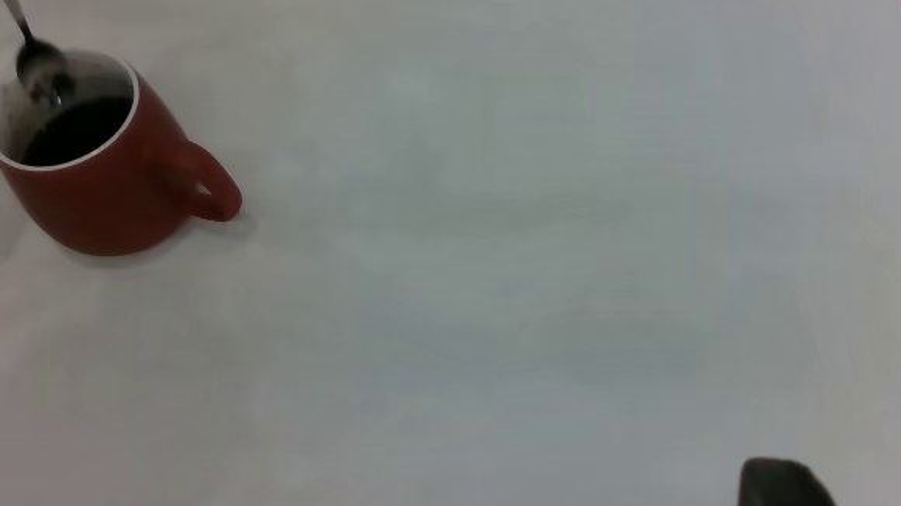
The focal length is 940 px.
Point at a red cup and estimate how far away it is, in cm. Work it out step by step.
Location: (118, 199)
Endpoints: (39, 225), (167, 110)
Span in the image = √((167 - 39)² + (225 - 110)²) = 172 px
Real span ≈ 9.9 cm
Depth = focal length · real span / span in the image = 940 · 9.9 / 172 = 54.1 cm
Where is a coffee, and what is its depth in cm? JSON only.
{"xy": [81, 129], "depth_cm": 55.6}
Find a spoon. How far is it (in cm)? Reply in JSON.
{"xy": [42, 70], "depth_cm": 52.7}
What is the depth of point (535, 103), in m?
0.602
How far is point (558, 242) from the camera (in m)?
0.549
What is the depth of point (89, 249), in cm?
54.9
